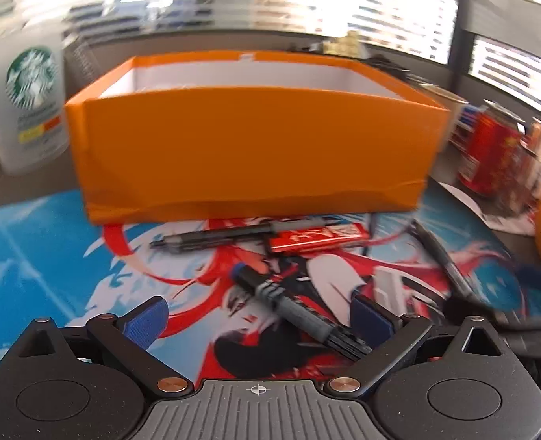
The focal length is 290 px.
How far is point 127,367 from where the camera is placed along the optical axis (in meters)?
0.061

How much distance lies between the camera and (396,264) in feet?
0.672

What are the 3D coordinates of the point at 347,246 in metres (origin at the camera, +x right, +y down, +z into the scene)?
(0.058, 0.020, 0.215)

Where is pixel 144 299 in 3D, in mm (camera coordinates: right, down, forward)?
(-77, 49, 164)

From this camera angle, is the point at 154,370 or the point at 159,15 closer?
the point at 154,370

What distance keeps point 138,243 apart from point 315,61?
30.1 cm

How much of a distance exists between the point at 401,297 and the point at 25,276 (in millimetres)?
273

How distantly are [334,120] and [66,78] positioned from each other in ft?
1.202

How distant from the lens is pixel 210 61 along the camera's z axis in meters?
0.314

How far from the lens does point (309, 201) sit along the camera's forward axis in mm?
228

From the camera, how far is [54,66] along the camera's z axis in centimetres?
24.4

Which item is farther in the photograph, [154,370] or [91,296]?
[91,296]

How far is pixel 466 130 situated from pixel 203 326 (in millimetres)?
498

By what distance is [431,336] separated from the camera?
78mm

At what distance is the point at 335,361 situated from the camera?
5.70 inches

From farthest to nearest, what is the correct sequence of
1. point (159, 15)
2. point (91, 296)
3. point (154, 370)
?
point (159, 15)
point (91, 296)
point (154, 370)

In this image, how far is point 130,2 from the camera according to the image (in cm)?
33.1

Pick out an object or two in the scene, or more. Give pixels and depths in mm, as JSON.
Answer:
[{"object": "black pen", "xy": [219, 235], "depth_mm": 203}, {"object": "open orange box", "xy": [251, 144], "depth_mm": 188}, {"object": "red flat stick", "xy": [318, 239], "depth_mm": 206}, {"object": "blue cap", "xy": [291, 310], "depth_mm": 159}, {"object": "printed desk mat", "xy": [23, 254], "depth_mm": 175}]
